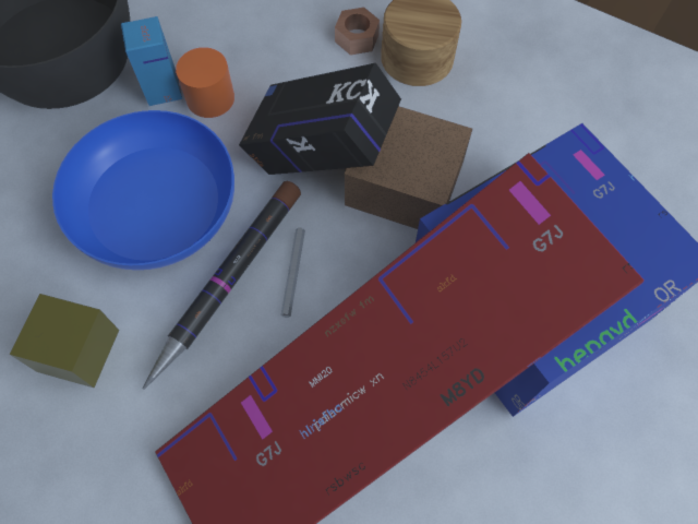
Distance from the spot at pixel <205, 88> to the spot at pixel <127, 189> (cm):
7.4
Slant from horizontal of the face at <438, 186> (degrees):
0
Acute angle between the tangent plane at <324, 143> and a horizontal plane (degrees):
90
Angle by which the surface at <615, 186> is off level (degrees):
0
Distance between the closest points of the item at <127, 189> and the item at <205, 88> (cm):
1.8
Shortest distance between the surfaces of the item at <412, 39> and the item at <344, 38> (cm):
0.6
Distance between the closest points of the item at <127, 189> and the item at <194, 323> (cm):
1.2
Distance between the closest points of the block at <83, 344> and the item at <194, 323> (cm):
2.6
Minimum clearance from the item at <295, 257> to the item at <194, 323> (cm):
0.9
